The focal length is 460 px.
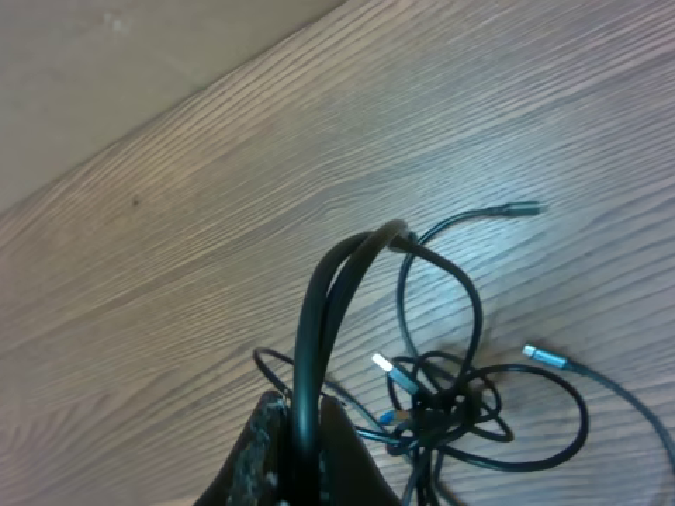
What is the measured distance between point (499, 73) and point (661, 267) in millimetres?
182

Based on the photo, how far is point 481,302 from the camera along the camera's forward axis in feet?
1.162

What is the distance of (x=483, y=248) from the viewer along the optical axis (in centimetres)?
35.7

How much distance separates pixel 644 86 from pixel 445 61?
142 millimetres

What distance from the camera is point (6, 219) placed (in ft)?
1.776

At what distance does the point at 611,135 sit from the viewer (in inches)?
13.13

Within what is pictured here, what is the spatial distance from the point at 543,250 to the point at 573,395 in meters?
0.104

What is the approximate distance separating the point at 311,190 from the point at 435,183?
108mm

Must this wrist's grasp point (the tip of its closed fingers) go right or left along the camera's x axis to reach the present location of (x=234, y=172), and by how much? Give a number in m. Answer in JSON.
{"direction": "left", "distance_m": 0.095}

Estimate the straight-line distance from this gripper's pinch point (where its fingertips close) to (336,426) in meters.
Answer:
0.020

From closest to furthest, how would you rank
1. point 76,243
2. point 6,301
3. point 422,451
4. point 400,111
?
1. point 422,451
2. point 400,111
3. point 76,243
4. point 6,301

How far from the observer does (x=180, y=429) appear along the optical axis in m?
0.437

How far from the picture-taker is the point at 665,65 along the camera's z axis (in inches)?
12.81

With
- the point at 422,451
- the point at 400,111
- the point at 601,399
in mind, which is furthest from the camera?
the point at 400,111

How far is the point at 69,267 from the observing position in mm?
501

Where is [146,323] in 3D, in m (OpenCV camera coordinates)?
(-0.196, 0.073, 0.459)

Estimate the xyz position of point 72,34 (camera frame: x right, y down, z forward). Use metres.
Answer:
(-0.207, -0.171, 0.341)

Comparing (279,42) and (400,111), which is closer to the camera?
(400,111)

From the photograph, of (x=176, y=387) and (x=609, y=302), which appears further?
(x=176, y=387)

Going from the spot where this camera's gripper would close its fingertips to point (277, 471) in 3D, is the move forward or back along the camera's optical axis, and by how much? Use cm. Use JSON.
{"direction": "back", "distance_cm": 3.1}

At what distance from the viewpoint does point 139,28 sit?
1.180 ft

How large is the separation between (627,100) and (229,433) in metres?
0.421

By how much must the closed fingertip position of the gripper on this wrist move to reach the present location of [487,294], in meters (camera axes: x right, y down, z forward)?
(0.119, -0.003, 0.259)

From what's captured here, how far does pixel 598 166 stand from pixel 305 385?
12.98 inches

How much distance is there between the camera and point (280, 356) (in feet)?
1.337

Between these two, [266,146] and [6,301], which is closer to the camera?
[266,146]

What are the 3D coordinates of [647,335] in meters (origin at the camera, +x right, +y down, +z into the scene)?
(0.210, 0.056, 0.319)
